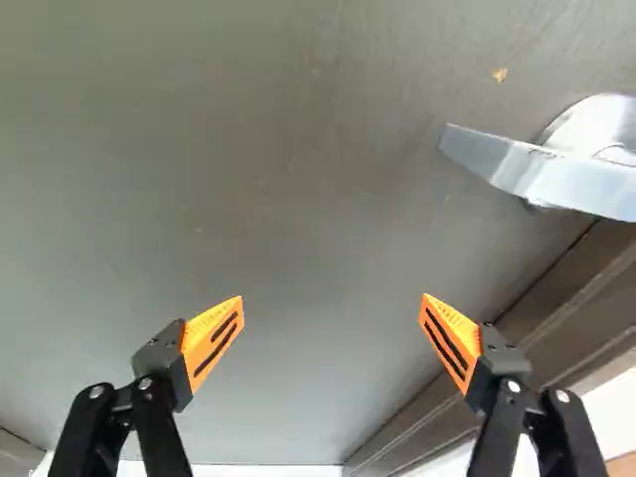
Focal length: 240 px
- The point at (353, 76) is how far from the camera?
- 0.135 metres
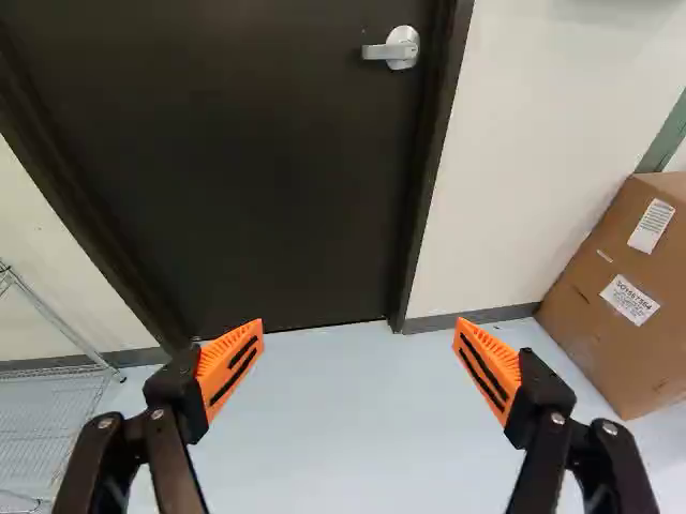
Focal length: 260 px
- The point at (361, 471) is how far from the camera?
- 0.746 metres
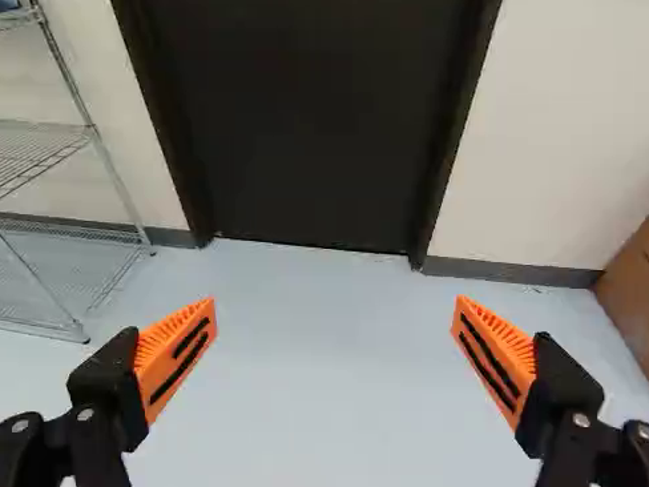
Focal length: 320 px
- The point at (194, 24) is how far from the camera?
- 0.875 metres
